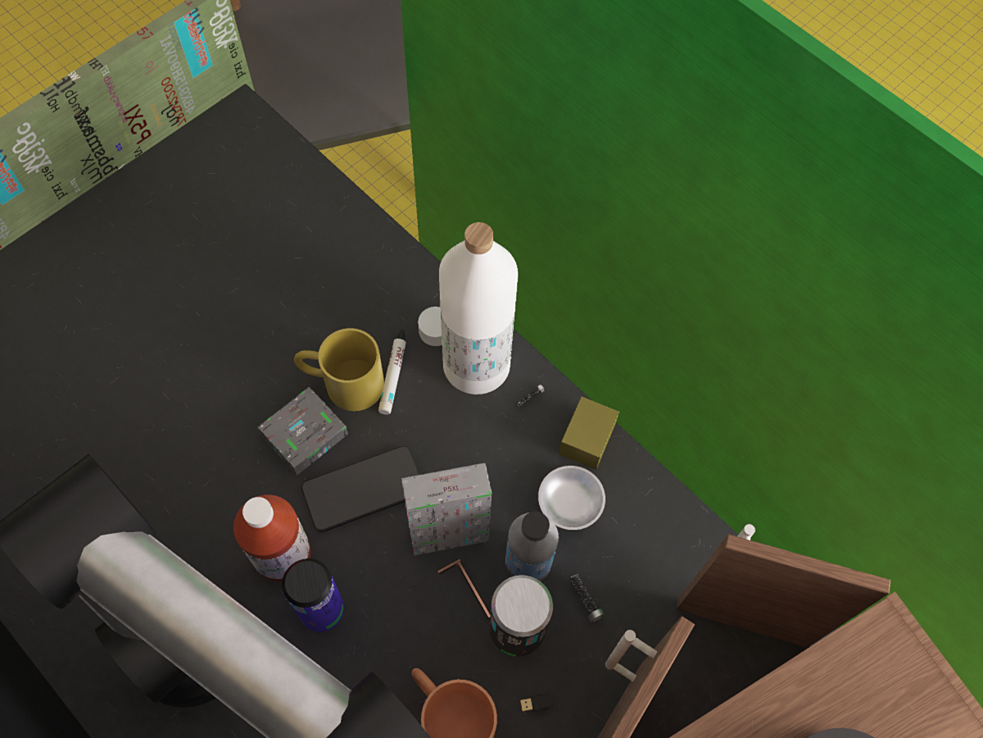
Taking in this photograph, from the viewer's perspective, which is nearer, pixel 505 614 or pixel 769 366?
pixel 505 614

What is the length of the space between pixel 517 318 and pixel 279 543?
3.930 ft

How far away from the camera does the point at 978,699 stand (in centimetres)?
182.2

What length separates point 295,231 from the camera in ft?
4.812

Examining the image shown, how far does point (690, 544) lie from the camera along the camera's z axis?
128.5cm

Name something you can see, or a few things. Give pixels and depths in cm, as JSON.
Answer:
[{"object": "box", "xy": [302, 430], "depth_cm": 130.9}, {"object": "mug", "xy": [347, 364], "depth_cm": 137.6}]

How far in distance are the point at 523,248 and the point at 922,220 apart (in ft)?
3.084

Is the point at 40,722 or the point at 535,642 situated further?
the point at 535,642

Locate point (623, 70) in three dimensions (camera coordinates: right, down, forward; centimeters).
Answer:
(17.8, -40.1, 141.7)

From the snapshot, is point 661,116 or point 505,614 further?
point 661,116

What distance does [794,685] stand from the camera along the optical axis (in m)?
0.955

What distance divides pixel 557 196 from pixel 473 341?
2.051ft

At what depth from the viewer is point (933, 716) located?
0.946m

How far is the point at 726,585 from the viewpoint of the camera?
1.114 meters

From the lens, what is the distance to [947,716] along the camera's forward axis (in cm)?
94.6

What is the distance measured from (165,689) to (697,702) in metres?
0.588

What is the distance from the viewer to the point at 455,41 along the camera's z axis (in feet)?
5.587

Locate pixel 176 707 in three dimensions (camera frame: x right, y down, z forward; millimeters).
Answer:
(-355, 381, 1187)
